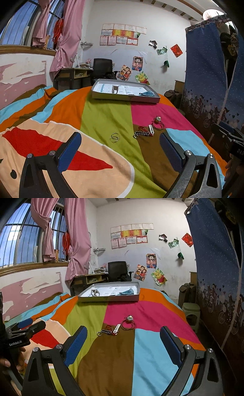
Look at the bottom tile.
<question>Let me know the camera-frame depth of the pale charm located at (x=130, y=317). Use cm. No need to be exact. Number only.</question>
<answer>38</answer>
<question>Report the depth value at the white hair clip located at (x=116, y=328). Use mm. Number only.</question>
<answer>356</answer>
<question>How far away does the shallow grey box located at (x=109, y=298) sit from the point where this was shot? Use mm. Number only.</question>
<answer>462</answer>
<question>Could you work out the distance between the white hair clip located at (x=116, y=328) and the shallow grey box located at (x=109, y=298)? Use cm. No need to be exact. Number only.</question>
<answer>17</answer>
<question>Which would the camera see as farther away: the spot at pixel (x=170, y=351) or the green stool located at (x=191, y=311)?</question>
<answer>green stool located at (x=191, y=311)</answer>
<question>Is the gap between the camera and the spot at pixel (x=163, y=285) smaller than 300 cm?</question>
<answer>yes</answer>
